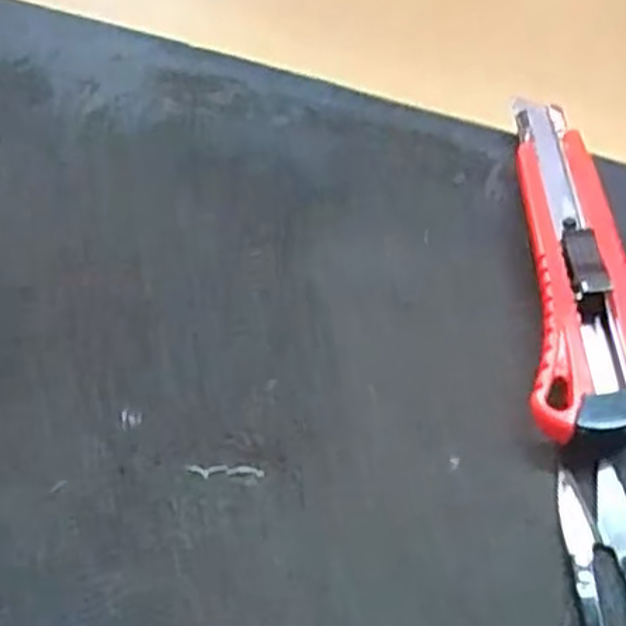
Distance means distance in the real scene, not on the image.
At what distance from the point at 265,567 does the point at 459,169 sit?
0.601 ft

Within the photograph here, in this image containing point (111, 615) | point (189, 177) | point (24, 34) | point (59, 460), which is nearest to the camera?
point (111, 615)

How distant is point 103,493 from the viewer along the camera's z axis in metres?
0.28

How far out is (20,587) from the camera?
260 millimetres

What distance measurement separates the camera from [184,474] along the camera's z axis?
0.28 metres

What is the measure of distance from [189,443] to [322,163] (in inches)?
5.58

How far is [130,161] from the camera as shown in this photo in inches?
14.65

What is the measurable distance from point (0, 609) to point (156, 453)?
6.9 cm

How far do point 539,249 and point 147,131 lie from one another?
0.18 metres

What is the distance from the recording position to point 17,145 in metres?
0.38

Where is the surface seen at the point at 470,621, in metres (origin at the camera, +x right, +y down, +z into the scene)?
(0.047, 0.092, 0.255)

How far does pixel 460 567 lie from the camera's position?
264 millimetres

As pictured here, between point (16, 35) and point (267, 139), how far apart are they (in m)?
0.14

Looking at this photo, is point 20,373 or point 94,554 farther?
point 20,373

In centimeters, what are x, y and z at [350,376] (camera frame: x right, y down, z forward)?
(1.3, 2.3, 30.8)

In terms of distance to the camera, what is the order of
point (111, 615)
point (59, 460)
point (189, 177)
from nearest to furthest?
1. point (111, 615)
2. point (59, 460)
3. point (189, 177)

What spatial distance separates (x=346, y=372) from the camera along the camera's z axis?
0.31 m

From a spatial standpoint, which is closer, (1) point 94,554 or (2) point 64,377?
(1) point 94,554

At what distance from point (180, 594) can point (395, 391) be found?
102 mm

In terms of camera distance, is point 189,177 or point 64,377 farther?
point 189,177

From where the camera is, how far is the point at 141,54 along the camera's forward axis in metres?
0.40

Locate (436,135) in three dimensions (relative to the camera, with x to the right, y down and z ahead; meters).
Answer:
(0.052, -0.076, 0.365)

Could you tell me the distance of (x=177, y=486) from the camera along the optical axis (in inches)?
10.94
